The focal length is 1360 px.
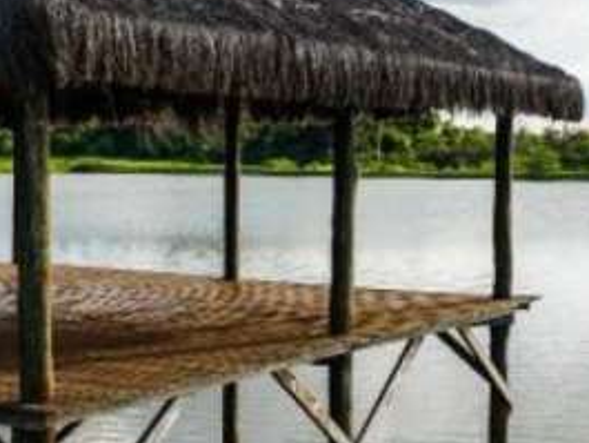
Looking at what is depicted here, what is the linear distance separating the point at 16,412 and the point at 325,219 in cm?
4158

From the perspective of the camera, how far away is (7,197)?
63.3 metres

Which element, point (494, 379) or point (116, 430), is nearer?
point (494, 379)

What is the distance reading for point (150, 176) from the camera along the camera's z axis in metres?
78.9

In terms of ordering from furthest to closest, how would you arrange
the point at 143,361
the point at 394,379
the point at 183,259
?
the point at 183,259 > the point at 394,379 > the point at 143,361

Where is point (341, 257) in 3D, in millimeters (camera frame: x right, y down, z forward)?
(329, 252, 9616)

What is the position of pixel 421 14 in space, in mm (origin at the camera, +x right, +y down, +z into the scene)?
(1026, -1672, 11136)

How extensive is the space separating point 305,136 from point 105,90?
6952 cm

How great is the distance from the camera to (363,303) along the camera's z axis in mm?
11519

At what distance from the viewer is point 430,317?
10.7 metres

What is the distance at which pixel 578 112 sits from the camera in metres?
11.9

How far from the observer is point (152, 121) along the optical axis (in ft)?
45.4

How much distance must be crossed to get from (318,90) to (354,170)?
1.40 m

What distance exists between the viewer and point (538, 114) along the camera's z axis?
11.4 meters

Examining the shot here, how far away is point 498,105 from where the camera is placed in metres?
10.7

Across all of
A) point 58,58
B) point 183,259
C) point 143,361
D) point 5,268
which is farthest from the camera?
point 183,259

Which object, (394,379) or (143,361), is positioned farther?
(394,379)

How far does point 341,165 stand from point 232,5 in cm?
193

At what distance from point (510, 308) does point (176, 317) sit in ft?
9.93

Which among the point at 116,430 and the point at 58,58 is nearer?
the point at 58,58

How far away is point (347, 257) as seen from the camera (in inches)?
382

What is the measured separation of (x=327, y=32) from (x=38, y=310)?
3.00 meters

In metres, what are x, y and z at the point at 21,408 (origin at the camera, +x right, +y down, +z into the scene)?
(-1.36, 0.93, 6.75)
